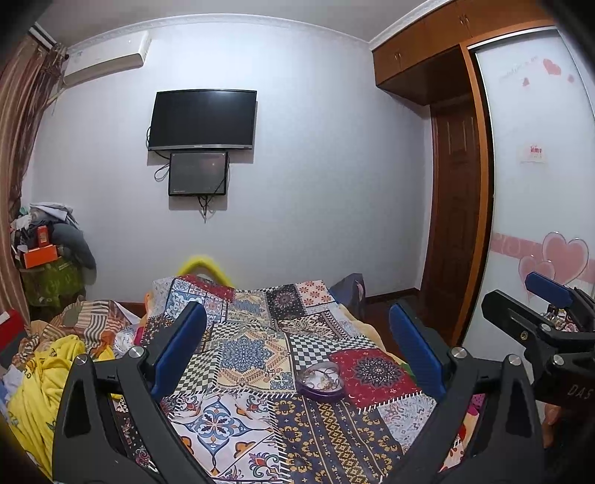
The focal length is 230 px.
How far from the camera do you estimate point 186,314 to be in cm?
9.9

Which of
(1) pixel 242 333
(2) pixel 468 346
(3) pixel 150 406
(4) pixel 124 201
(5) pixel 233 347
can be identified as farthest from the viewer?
(4) pixel 124 201

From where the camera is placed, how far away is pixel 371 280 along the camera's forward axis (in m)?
2.00

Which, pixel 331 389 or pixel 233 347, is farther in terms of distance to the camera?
pixel 233 347

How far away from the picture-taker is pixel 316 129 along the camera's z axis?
1.59 meters

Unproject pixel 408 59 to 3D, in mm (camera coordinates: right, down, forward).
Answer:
(855, -1402, 1201)

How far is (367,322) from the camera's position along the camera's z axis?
173.0cm

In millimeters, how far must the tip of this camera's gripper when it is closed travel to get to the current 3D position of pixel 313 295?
840

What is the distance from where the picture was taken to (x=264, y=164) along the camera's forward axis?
4.996 feet

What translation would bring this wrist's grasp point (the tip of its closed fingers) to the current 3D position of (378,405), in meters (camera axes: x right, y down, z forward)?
(0.150, 0.273, 0.195)

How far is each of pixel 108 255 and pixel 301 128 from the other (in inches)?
68.17

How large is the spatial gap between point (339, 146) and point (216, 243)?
1181 millimetres

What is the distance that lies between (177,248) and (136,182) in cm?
56.4

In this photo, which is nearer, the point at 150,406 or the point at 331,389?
the point at 150,406

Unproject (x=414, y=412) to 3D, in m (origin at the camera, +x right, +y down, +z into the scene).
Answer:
(0.211, 0.313, 0.287)

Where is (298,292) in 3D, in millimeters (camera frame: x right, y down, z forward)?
(2, 223, 963)

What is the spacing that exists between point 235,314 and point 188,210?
97.4cm

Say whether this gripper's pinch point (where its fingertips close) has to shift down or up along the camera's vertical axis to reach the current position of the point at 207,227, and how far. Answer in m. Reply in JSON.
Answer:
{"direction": "up", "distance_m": 0.122}

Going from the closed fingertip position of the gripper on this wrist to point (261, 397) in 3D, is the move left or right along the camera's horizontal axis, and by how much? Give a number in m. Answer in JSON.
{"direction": "left", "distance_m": 0.071}

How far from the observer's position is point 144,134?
1.21 meters

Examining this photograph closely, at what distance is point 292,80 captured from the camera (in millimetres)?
1451

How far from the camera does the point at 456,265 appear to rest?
1.67 m

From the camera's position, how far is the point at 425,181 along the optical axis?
6.609 feet

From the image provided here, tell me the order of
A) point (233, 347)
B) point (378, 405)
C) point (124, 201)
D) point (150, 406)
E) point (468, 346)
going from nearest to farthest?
1. point (150, 406)
2. point (378, 405)
3. point (233, 347)
4. point (468, 346)
5. point (124, 201)

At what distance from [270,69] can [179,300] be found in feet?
5.48

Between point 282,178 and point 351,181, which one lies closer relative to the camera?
point 282,178

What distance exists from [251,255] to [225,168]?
24.99 inches
